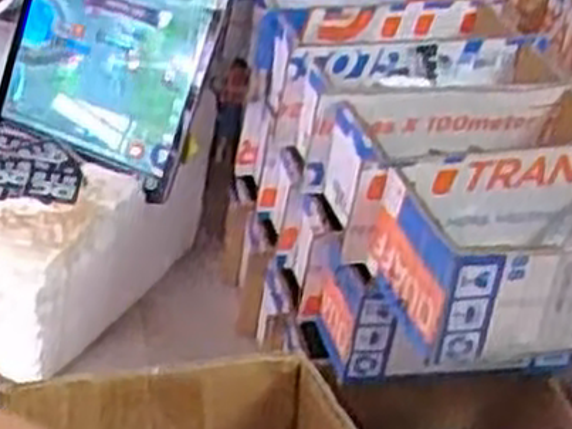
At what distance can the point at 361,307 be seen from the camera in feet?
2.252

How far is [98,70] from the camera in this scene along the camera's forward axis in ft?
2.857

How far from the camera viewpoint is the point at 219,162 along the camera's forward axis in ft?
3.076

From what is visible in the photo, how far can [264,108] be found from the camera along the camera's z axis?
84.8cm

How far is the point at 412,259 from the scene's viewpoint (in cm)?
61.2

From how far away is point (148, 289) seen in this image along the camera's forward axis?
0.902 m

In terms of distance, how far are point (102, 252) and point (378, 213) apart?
23.9 cm

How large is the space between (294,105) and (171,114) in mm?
109

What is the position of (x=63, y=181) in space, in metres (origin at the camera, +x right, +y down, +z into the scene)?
(-0.162, -0.024, 0.809)

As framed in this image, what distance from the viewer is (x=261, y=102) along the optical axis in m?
0.846

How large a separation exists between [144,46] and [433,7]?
0.700 ft

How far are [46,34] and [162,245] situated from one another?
0.623ft

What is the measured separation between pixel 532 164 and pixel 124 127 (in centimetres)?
31.5

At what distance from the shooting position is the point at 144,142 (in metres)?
0.836

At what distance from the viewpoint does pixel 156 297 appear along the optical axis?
3.042ft

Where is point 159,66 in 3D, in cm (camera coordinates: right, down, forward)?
(-9.4, -11.0, 83.7)

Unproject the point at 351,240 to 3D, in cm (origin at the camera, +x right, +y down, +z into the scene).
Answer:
(3.7, 1.6, 68.1)

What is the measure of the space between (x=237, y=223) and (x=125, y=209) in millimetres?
100
